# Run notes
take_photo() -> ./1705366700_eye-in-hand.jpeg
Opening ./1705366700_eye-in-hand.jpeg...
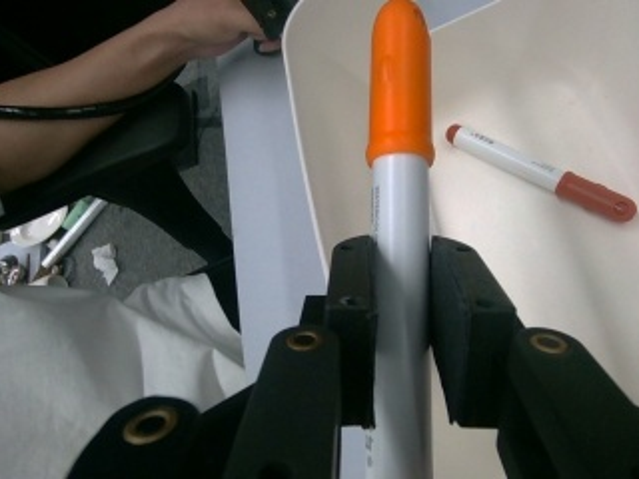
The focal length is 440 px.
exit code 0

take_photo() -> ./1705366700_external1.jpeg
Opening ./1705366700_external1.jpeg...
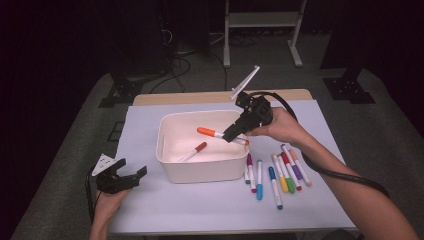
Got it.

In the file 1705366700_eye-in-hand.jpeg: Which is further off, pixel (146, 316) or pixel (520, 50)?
Pixel (146, 316).

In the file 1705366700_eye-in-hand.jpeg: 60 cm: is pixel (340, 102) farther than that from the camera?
No.

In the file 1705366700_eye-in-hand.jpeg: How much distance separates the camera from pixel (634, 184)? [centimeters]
25.6 cm.

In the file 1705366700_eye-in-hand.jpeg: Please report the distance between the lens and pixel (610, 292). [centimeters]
24.4 cm.

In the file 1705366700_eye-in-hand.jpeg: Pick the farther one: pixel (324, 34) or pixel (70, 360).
Pixel (70, 360).

